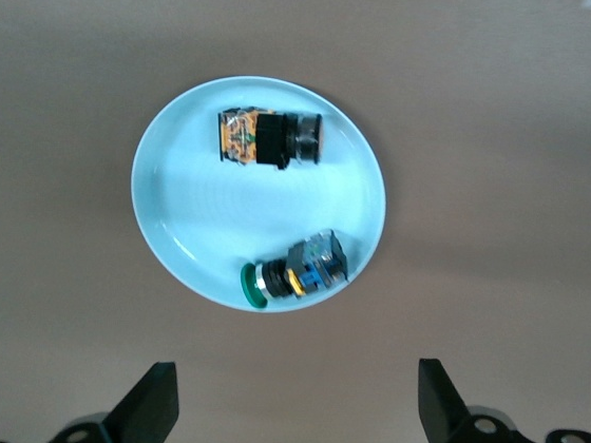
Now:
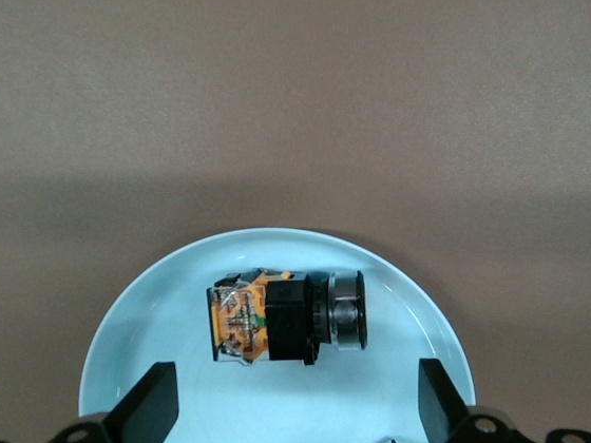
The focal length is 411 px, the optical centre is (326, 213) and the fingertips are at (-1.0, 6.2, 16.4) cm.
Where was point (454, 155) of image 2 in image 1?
[396, 40]
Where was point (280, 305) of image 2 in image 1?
[265, 129]
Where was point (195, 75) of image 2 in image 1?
out of view
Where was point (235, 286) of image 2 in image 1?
[237, 113]
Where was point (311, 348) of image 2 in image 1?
[283, 160]
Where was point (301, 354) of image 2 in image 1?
[276, 162]
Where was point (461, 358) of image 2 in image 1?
[380, 183]
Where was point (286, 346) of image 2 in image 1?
[267, 155]
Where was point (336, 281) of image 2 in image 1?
[303, 119]
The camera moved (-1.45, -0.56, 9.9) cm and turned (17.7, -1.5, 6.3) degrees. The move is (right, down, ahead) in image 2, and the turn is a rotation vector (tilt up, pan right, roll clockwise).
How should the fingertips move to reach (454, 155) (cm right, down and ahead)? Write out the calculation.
In image 1: (396, 40)
Lens distortion: small
With the camera's turn undone = (396, 40) rotated by (-17.7, 1.5, -6.3) degrees = (390, 169)
Parallax in x = 390 - 454 = -64 px
Pixels from centre = 390 - 326 = 64 px
Depth = (focal length * move right - pixels from centre * move ahead) / parallax = (411 * (-1.45) - 64 * 9.9) / (-64) = (-595.95 - 633.6) / (-64) = -1229.55 / (-64) = 19.2 cm
Right of the camera = (x - centre x) * depth / focal length = (454 - 326) * 19.2 / 411 = 6.0 cm
Down from the camera = (y - centre y) * depth / focal length = (155 - 213) * 19.2 / 411 = -2.7 cm
Offset = (right, down, depth) - fingertips = (6.0, -2.7, 19.2) - (-1.0, 6.2, 16.4) = (7.0, -8.9, 2.8) cm
If I closed now, would that point be between the fingertips? no
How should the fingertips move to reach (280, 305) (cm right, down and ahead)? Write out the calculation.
In image 1: (265, 129)
Lens distortion: small
With the camera's turn undone = (265, 129) rotated by (-17.7, 1.5, -6.3) degrees = (275, 264)
Parallax in y = 264 - 305 = -41 px
Pixels from centre = 264 - 213 = 51 px
Depth = (focal length * move down - pixels from centre * move ahead) / parallax = (411 * (-0.56) - 51 * 9.9) / (-41) = (-230.16 - 504.9) / (-41) = -735.06 / (-41) = 17.9 cm
Right of the camera = (x - centre x) * depth / focal length = (280 - 326) * 17.9 / 411 = -2.0 cm
Down from the camera = (y - centre y) * depth / focal length = (305 - 213) * 17.9 / 411 = 4.0 cm
Offset = (right, down, depth) - fingertips = (-2.0, 4.0, 17.9) - (-1.0, 6.2, 16.4) = (-1.0, -2.2, 1.5) cm
If I closed now, would that point be between the fingertips? no
